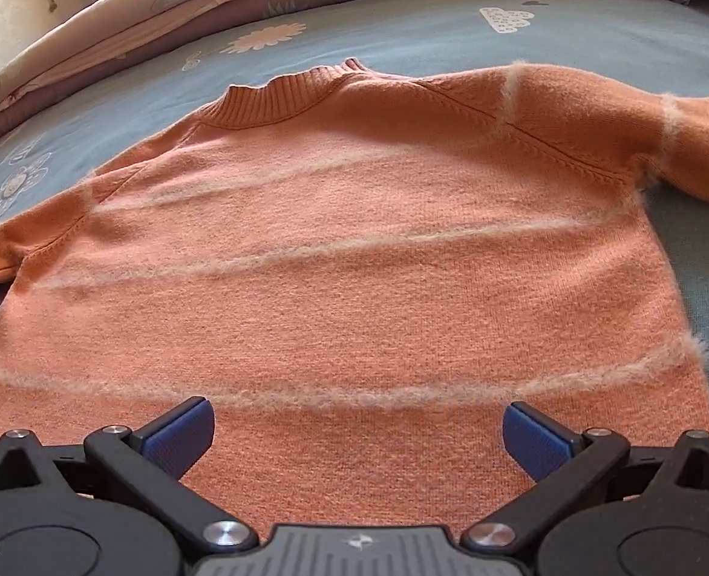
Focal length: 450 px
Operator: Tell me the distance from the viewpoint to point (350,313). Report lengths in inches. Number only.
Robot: 8.2
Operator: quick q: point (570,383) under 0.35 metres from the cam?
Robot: yes
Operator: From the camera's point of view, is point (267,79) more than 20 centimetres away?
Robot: yes
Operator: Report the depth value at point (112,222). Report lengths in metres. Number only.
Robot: 0.338
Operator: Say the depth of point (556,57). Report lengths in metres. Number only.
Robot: 0.376
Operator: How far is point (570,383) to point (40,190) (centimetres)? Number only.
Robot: 62.3
